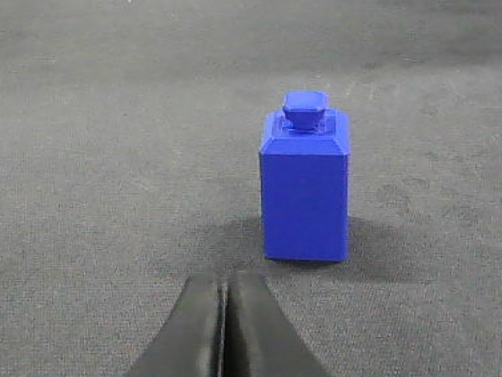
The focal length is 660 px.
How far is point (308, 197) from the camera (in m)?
0.34
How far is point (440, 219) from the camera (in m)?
0.39
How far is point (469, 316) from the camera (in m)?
0.32
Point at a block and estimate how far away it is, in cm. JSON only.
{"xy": [305, 184], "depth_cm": 34.0}
